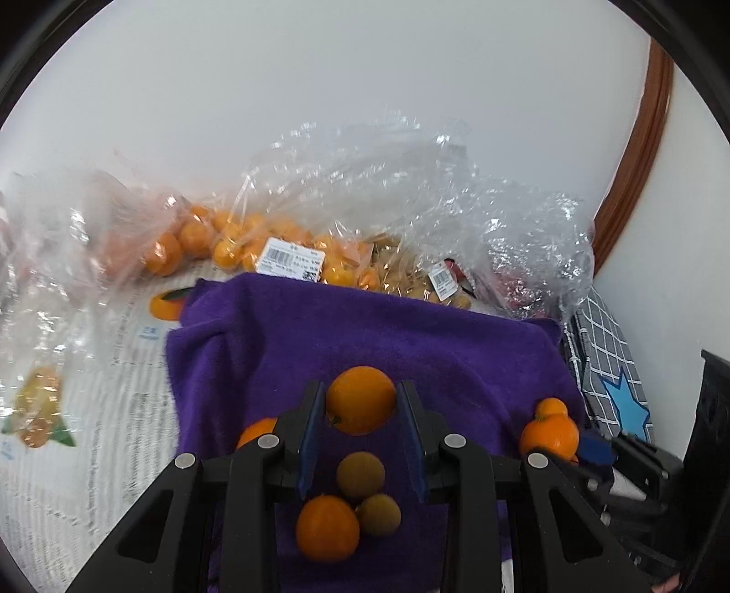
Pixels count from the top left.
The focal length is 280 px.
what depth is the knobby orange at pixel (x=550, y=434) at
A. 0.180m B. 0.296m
A.
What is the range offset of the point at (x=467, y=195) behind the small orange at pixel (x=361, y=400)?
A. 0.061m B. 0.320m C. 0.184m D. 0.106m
C.
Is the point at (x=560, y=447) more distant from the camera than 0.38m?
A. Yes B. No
B.
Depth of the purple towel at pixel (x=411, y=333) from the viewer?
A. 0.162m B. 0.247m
B.
